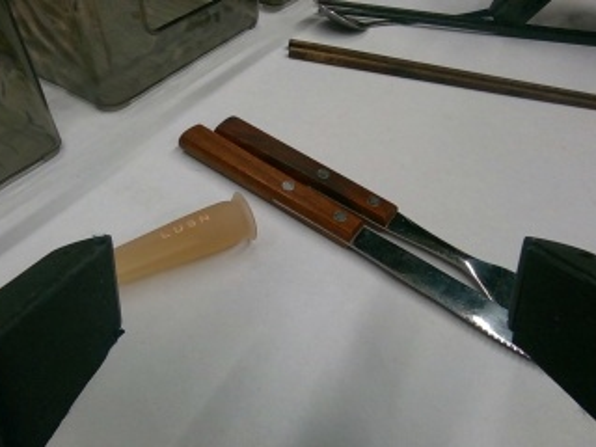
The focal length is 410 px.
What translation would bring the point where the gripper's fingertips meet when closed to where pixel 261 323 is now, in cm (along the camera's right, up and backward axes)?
(-1.7, -2.9, -3.6)

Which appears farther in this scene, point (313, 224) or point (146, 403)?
point (313, 224)

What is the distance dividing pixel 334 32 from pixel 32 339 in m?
0.306

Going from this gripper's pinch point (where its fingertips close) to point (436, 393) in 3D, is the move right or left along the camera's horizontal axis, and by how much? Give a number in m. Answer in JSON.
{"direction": "right", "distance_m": 0.044}

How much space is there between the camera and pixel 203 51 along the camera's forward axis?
25.9cm

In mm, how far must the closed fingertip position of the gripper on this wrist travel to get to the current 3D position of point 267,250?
60

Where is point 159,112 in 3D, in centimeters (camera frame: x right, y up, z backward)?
(-7.8, 6.2, -22.2)

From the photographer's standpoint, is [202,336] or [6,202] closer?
[202,336]

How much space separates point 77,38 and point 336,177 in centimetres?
14.2

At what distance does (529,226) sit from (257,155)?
0.447 feet

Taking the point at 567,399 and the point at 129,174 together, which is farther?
the point at 129,174

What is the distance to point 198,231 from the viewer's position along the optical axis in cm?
15.5

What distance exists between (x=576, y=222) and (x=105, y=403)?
22.2cm

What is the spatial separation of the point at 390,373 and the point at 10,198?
6.87 inches

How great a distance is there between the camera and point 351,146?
0.731ft

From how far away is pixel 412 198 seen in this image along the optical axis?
202 millimetres

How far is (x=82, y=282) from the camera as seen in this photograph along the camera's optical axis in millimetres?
72

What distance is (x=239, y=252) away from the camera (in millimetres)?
167

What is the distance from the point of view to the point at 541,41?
34.1cm

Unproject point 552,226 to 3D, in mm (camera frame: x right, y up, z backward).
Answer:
(123, -1, -202)

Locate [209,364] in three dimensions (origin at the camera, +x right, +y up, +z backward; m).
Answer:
(-0.031, -0.048, -0.137)

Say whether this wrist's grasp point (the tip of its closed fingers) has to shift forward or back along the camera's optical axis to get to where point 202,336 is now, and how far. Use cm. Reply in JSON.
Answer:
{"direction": "forward", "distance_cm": 3.0}

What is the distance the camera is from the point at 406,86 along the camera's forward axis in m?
0.270

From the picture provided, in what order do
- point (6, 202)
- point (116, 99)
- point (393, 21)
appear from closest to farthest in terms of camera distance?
point (6, 202), point (116, 99), point (393, 21)

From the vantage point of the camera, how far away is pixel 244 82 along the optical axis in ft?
0.821

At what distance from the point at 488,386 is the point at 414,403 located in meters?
0.029

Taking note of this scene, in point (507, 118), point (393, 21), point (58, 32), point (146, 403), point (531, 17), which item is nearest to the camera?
point (146, 403)
